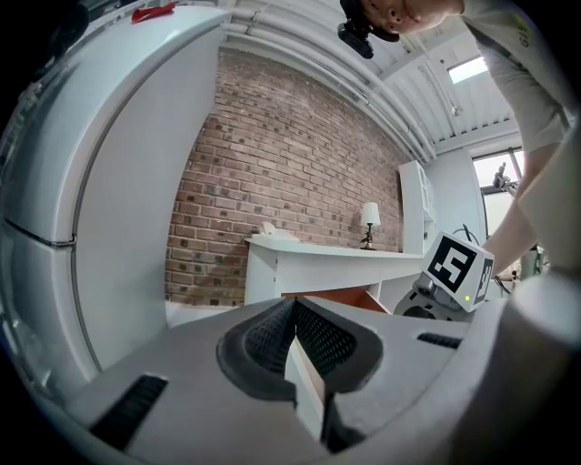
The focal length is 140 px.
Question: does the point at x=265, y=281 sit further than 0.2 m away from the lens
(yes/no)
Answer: Yes.

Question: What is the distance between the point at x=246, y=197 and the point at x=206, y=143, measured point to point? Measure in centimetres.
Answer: About 40.3 cm.

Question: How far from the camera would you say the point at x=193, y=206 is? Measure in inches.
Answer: About 23.9 in.

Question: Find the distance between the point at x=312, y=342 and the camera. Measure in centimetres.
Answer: About 7.7 cm.

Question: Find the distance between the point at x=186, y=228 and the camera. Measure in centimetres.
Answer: About 59.2 cm.

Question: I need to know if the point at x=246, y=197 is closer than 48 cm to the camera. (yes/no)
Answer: No.

